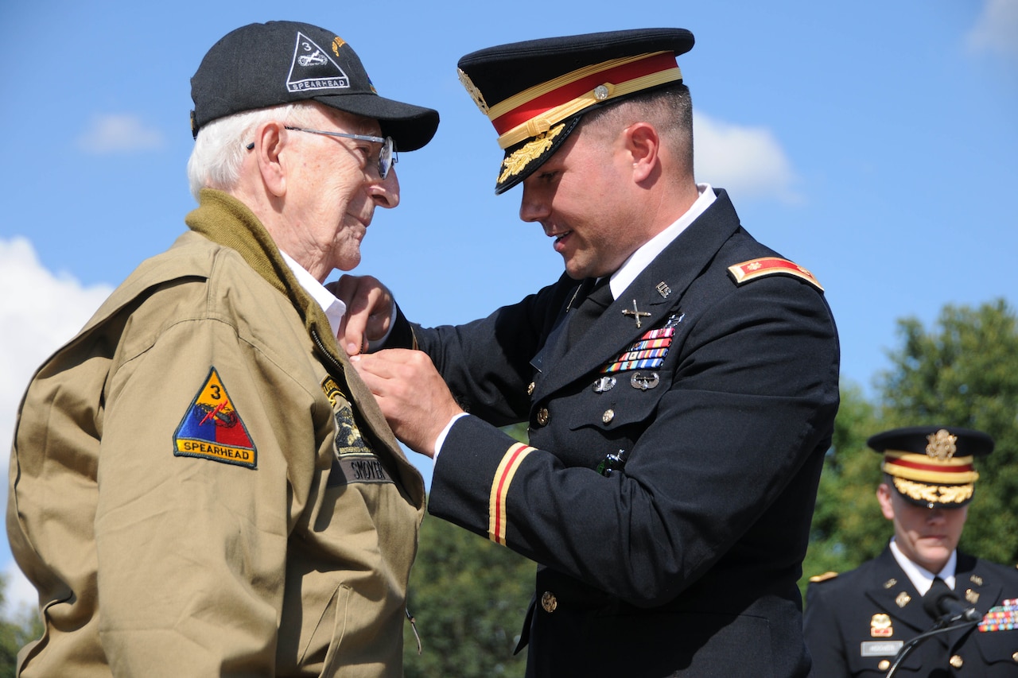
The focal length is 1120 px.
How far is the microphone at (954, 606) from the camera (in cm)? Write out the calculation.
Edge pixels: (923, 597), (981, 619)
Actual size across the view: about 37.8 cm
Size in pixels = sqrt((981 - 923)^2 + (619 - 597)^2) = 62 px
Distance from the camera = focal length * actual size / size in pixels = 1120 * 37.8 / 62 = 682.8 cm
